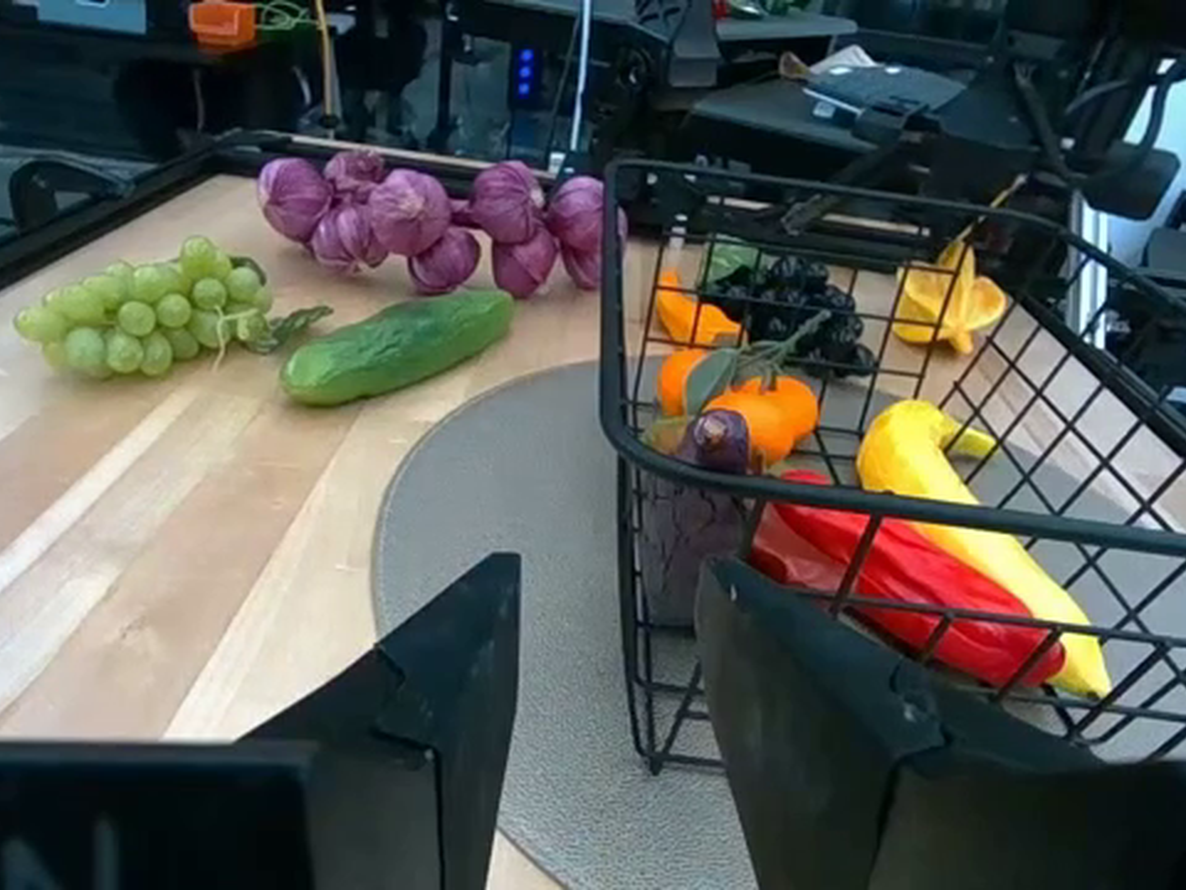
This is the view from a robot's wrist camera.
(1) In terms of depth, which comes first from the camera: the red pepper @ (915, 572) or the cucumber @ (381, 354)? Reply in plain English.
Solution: Between the red pepper @ (915, 572) and the cucumber @ (381, 354), the lens is nearest to the red pepper.
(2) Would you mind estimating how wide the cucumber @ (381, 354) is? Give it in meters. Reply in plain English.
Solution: For the cucumber @ (381, 354), the width is 0.044 meters.
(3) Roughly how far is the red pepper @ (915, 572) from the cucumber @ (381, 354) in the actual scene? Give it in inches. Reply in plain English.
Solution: Between the red pepper @ (915, 572) and the cucumber @ (381, 354), the distance is 10.8 inches.
